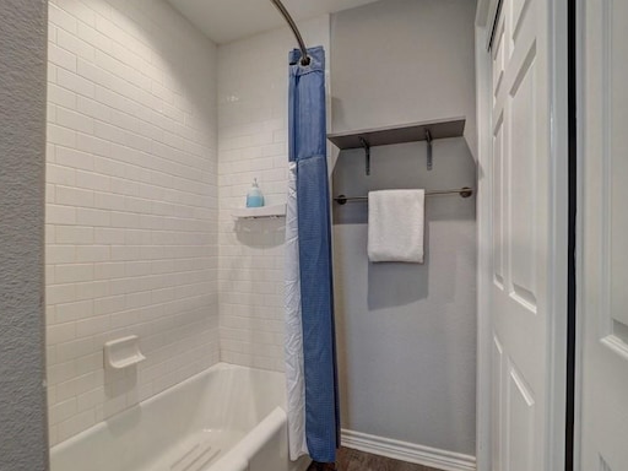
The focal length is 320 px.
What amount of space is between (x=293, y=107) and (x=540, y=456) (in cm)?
165

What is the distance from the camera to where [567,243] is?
65 cm

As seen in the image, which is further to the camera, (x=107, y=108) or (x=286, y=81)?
(x=286, y=81)

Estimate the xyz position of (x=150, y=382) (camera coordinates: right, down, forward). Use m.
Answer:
(-0.87, 0.78, 1.65)

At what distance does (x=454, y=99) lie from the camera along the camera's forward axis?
5.77 ft

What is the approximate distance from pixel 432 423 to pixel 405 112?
1.71 metres

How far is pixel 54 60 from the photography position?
4.18 ft

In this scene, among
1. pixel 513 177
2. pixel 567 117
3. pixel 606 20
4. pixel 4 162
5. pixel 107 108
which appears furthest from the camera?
pixel 107 108

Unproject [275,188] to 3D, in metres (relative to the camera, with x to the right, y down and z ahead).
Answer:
(-0.25, -0.30, 2.07)

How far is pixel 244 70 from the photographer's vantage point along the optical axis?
2174 mm

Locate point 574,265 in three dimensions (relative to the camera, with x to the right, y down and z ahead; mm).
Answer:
(502, 59, 648)

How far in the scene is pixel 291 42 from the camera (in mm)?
2066

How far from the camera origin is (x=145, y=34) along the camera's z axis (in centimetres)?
171

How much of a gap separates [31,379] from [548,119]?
0.97 m

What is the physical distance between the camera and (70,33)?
1342 mm

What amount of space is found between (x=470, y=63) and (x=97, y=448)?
2.55m

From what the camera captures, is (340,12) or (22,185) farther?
(340,12)

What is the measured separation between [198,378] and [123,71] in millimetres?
1738

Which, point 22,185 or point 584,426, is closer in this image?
point 22,185

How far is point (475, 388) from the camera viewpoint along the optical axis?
5.54 feet

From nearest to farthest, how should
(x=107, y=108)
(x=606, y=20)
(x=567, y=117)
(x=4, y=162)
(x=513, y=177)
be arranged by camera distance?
(x=4, y=162)
(x=606, y=20)
(x=567, y=117)
(x=513, y=177)
(x=107, y=108)

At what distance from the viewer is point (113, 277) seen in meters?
1.48

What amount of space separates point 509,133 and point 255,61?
1666 millimetres
